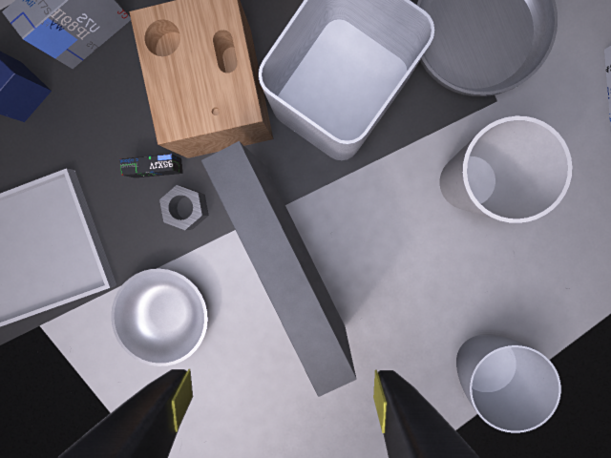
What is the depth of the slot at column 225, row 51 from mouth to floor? Approx. 2.9 cm.
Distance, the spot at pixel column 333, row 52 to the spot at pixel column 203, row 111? Approx. 14.6 cm.
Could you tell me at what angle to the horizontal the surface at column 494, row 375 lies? Approx. 0 degrees.
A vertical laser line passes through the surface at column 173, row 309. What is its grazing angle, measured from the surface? Approx. 90 degrees.
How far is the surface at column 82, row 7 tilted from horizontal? Approx. 90 degrees.
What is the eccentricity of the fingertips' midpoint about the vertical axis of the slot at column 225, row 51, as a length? Approx. 21.0 cm.
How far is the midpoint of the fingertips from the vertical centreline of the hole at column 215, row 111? Approx. 16.8 cm.
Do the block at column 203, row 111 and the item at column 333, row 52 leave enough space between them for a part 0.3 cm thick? Yes.
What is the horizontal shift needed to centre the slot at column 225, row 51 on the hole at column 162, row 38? Approx. 5.3 cm.
